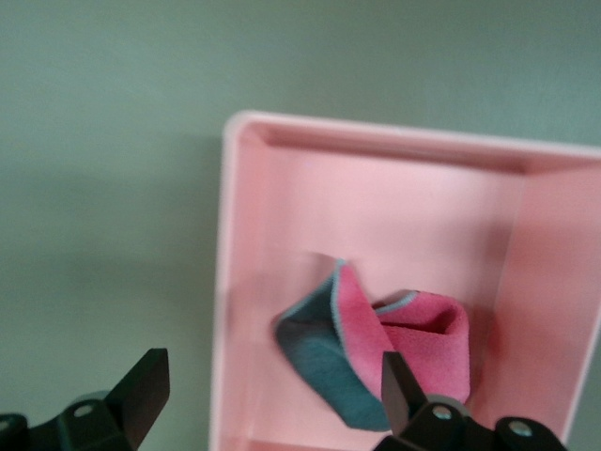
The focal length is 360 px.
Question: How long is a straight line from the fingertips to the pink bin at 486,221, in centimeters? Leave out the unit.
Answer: 23.6

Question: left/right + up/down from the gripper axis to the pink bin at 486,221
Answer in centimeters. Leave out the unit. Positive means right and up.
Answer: (17.2, 4.7)

